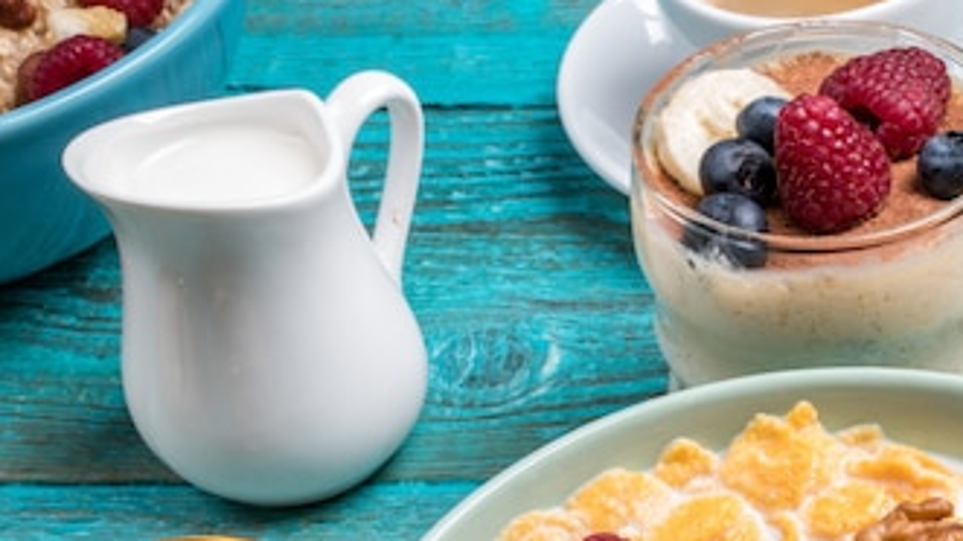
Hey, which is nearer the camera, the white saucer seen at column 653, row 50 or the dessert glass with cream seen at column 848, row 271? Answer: The dessert glass with cream.
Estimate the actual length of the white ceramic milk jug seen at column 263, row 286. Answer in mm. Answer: Around 83 mm.
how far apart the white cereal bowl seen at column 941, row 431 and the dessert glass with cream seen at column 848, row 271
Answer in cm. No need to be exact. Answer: Around 4 cm.
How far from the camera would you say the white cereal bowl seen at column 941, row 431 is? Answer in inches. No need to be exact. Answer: Around 23 in.
